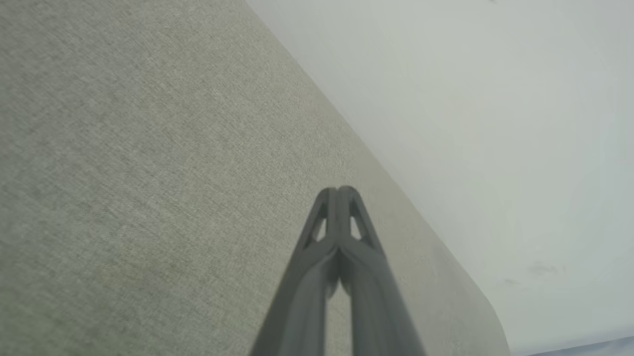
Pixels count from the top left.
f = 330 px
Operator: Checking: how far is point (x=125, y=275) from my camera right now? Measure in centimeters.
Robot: 15.9
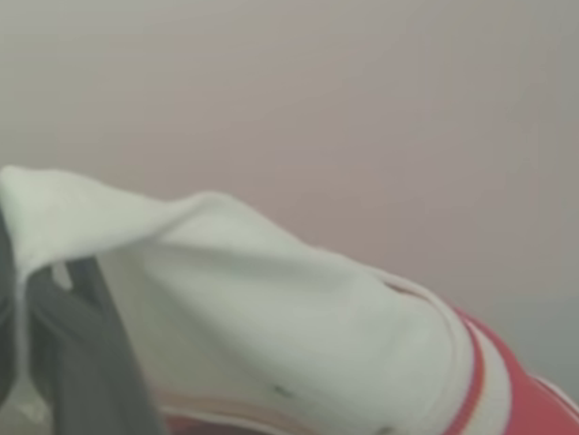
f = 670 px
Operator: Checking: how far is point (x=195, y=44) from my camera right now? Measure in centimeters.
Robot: 31.3
